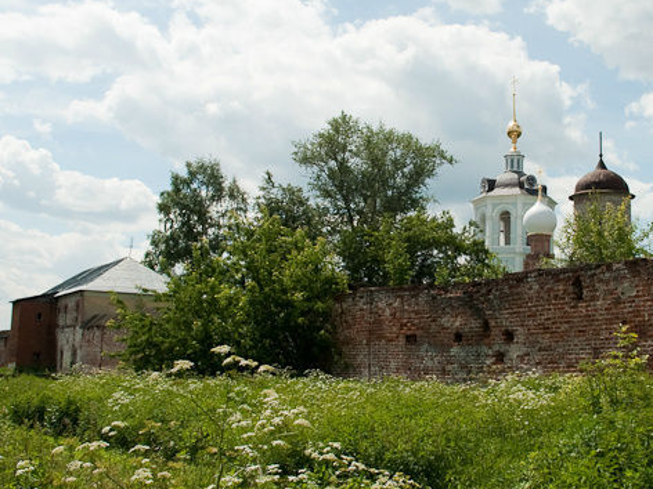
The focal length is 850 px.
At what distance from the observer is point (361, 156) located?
3454cm

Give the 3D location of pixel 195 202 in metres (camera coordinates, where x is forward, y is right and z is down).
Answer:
(38.23, -5.67, -1.88)

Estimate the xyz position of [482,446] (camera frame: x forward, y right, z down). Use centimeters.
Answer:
(754, 139, 181)

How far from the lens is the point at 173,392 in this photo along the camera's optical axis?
11985mm

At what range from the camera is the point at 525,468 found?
663cm

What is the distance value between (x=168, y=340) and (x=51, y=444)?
11.8 metres

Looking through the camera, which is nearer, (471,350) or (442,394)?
(442,394)

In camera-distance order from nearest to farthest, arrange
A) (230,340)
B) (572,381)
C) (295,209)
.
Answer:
(572,381)
(230,340)
(295,209)

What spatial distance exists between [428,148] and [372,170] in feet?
8.39

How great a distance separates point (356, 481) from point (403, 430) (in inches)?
48.8

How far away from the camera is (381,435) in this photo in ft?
26.1

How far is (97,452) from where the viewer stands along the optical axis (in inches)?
250

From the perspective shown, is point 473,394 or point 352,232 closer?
point 473,394

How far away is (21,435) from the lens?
7878mm

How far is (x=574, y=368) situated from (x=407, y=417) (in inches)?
175

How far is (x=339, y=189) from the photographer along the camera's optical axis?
113ft

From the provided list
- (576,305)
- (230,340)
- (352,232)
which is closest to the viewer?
(576,305)

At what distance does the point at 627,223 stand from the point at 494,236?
741 inches

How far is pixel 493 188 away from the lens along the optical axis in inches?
2038

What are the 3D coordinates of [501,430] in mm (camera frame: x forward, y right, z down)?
(7963, 1654, 1758)

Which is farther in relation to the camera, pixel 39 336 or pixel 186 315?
pixel 39 336

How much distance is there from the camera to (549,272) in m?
13.0

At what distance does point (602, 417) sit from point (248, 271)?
44.0ft
